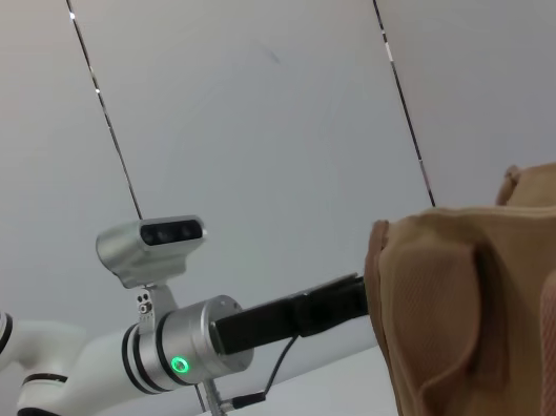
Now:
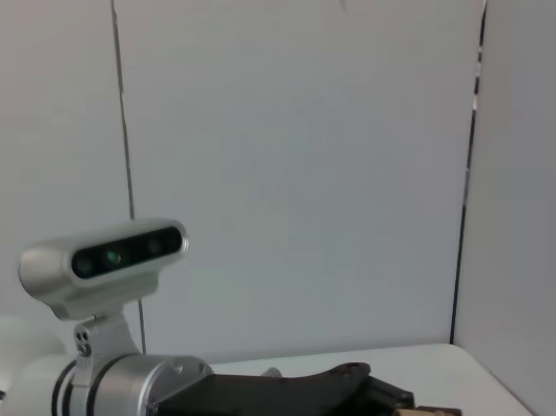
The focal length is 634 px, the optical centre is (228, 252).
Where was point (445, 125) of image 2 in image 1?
[384, 137]
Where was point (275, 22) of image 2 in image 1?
[227, 91]
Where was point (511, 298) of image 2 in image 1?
hidden
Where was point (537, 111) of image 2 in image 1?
[448, 96]
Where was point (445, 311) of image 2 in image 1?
hidden
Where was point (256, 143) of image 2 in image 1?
[240, 188]
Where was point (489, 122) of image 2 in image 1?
[417, 124]
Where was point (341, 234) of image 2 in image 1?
[333, 248]
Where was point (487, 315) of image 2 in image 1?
hidden
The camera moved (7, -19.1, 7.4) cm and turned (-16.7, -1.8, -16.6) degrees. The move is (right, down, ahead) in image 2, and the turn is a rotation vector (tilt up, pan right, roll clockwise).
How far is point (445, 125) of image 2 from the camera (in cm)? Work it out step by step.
Match in image 1: (384, 137)
Lens distortion: small
Corrected for the turn = (384, 137) rotated by (16.7, 1.8, 16.6) degrees = (478, -10)
Parallax in y = -10 − 125 = -135 px
Pixels from centre = -10 − 252 = -262 px
Depth = (focal length × move down − pixels from centre × move ahead) ÷ parallax = (634 × (-19.1) − (-262) × 7.4) ÷ (-135) = (-12109.4 − (-1938.8)) ÷ (-135) = -10170.6 ÷ (-135) = 75.3 cm
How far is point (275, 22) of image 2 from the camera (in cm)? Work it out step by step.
Match in image 1: (227, 91)
Lens distortion: small
Corrected for the turn = (227, 91) rotated by (16.7, 1.8, 16.6) degrees = (329, -115)
Parallax in y = -115 − 22 = -137 px
Pixels from centre = -115 − 252 = -367 px
Depth = (focal length × move down − pixels from centre × move ahead) ÷ parallax = (634 × (-19.1) − (-367) × 7.4) ÷ (-137) = (-12109.4 − (-2715.8)) ÷ (-137) = -9393.6 ÷ (-137) = 68.6 cm
